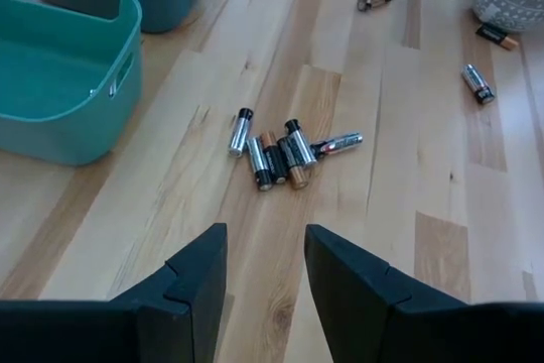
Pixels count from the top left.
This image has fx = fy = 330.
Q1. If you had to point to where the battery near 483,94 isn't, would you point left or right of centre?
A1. Left.

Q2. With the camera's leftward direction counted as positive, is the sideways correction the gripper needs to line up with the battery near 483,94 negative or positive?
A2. Negative.

